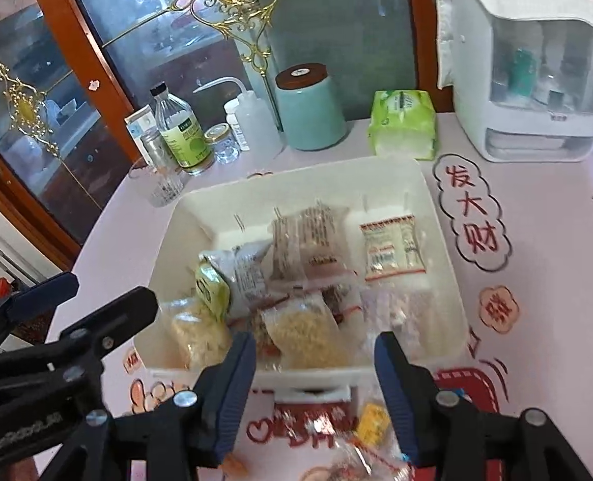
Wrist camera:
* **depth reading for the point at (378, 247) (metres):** 0.360
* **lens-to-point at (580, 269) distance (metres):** 0.271
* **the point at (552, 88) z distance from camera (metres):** 0.288
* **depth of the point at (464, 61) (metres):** 0.358
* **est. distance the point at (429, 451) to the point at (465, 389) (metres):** 0.247
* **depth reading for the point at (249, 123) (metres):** 0.513
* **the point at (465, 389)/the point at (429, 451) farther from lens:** point at (465, 389)
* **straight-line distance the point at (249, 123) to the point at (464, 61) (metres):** 0.367
